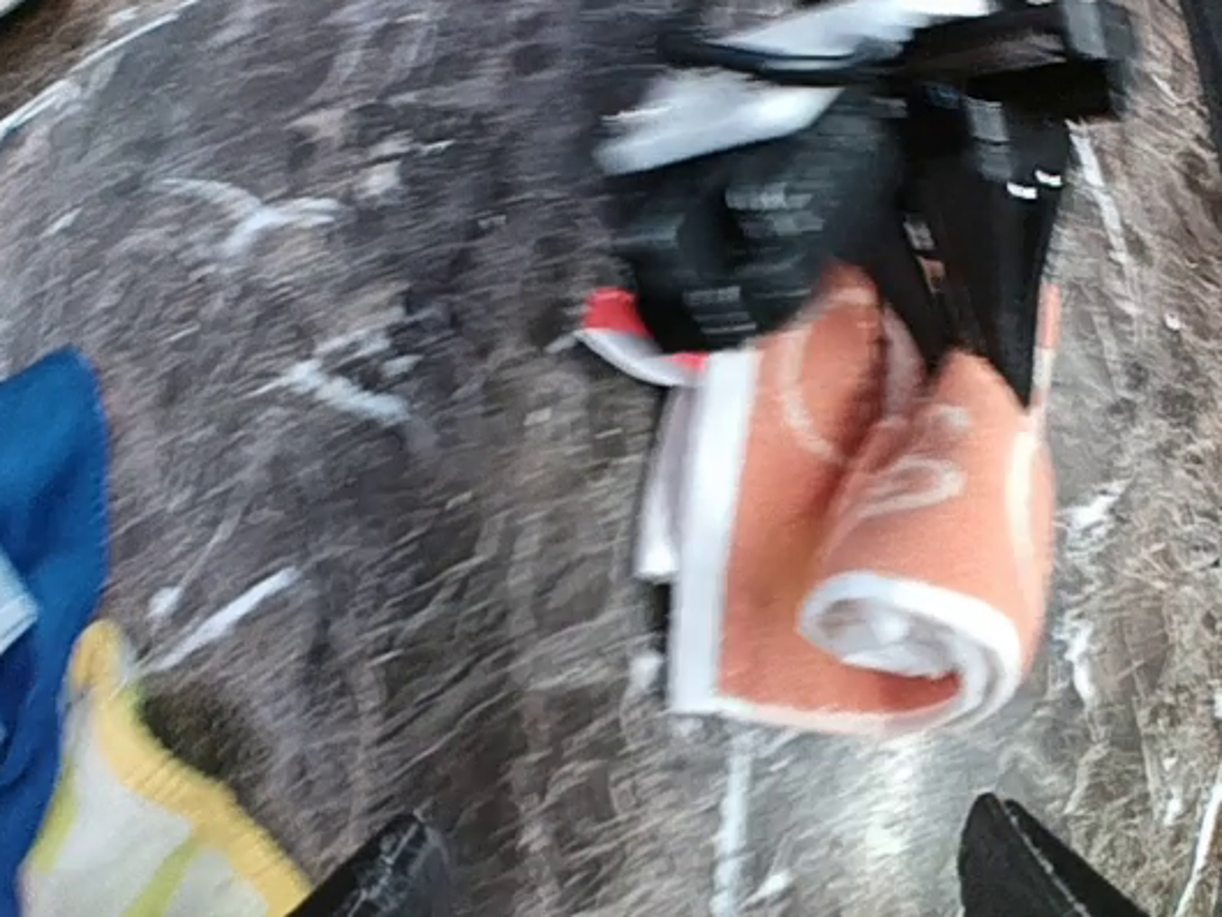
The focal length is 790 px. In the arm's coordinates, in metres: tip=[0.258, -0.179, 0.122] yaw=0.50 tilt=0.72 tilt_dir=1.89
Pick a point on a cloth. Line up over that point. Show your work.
Cloth: pixel (40, 421)
Where the gripper would land: (640, 757)
Error right in the image ≈ -0.188 m
Error up in the image ≈ 0.086 m
Image right, in the arm's axes = (cos(yaw), sin(yaw)) = (cos(0.50), sin(0.50)) = (0.878, 0.479)
Image up, in the arm's axes = (-sin(yaw), cos(yaw)) = (-0.479, 0.878)
Move = error right × image right + error up × image up = -0.188 × (0.878, 0.479) + 0.086 × (-0.479, 0.878) = (-0.206, -0.015) m
Target = tip + move = (0.258, -0.179) + (-0.206, -0.015) = (0.052, -0.194) m
Length of the move = √((-0.206)² + (-0.015)²) = 0.207 m
Lined up before moving (within 0.02 m)? 0.207 ≥ 0.02, so no
